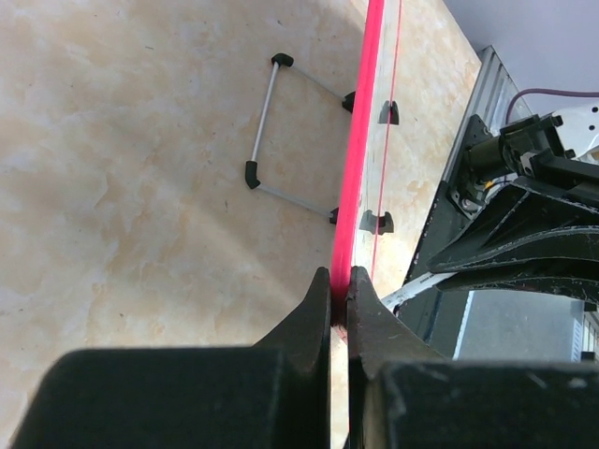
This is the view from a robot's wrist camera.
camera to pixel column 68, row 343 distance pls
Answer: 28.0 cm
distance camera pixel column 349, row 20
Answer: 52.0 cm
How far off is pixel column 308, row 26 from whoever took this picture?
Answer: 47.3 cm
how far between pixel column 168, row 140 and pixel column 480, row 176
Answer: 46.7 cm
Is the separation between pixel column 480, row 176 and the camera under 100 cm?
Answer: yes
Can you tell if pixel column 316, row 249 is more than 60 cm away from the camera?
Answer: no
